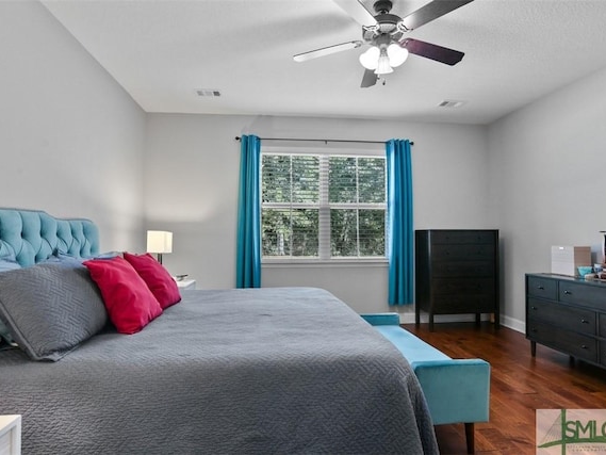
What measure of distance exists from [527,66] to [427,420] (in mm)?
3156

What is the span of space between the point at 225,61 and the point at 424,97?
2083mm

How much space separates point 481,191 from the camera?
4.64 m

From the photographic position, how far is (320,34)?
261 cm

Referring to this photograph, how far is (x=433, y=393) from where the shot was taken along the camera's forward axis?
1.66 meters

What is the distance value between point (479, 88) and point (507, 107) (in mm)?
760

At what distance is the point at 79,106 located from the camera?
2.71m

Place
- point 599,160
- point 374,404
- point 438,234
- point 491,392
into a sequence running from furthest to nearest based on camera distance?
point 438,234, point 599,160, point 491,392, point 374,404

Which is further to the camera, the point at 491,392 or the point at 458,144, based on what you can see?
the point at 458,144

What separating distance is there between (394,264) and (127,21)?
3.57 meters

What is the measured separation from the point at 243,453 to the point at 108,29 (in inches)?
112

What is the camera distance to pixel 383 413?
1.20 m

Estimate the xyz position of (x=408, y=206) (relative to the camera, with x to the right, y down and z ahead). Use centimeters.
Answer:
(132, -27, 440)

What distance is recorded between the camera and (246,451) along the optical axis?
3.73ft

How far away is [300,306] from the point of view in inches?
85.6

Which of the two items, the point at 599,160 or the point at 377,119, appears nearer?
the point at 599,160

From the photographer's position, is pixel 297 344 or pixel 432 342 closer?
pixel 297 344

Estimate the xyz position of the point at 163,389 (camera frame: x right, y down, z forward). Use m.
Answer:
(-0.45, 0.53, 1.15)

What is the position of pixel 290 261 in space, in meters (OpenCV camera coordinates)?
(-0.16, 0.42, 4.33)

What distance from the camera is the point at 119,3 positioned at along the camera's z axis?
2268 millimetres

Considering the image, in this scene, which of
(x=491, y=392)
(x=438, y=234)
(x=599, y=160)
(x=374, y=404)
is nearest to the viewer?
(x=374, y=404)

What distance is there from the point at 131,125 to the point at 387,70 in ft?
9.24

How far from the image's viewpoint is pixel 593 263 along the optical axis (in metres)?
3.14
